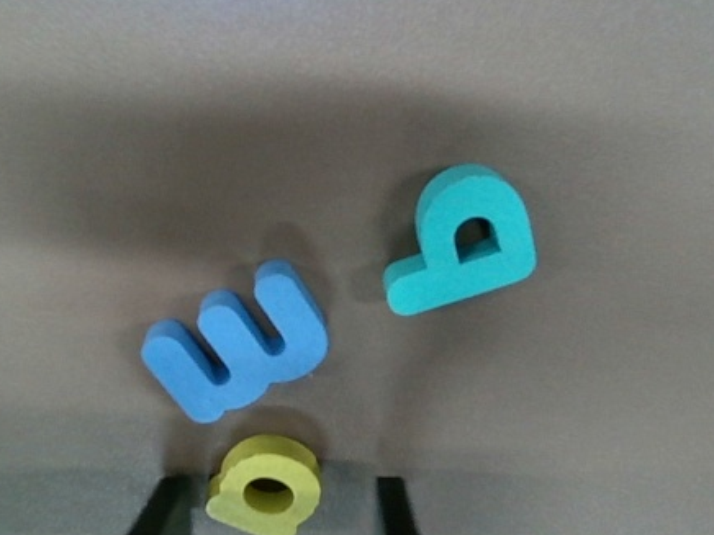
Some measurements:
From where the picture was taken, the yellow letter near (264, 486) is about 6 in away.
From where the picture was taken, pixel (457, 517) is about 6 in away.
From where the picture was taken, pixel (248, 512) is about 6 in away.
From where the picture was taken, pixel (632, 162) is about 5 in away.
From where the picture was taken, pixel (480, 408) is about 6 in away.
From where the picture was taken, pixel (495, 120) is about 5 in away.
